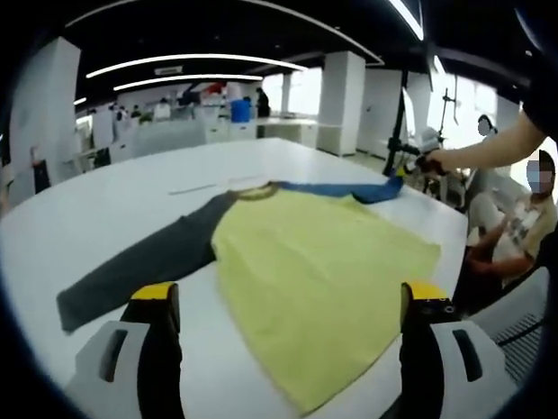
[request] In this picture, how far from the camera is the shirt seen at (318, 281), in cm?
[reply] The depth is 23.8 cm.
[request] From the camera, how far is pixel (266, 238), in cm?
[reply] The camera is 31.1 cm from pixel (266, 238).
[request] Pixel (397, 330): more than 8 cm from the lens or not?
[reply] Yes.
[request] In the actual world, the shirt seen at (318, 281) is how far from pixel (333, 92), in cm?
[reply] About 467.6 cm.
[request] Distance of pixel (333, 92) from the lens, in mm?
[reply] I'd say 3753 mm.
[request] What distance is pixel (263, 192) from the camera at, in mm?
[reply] I'd say 460 mm.
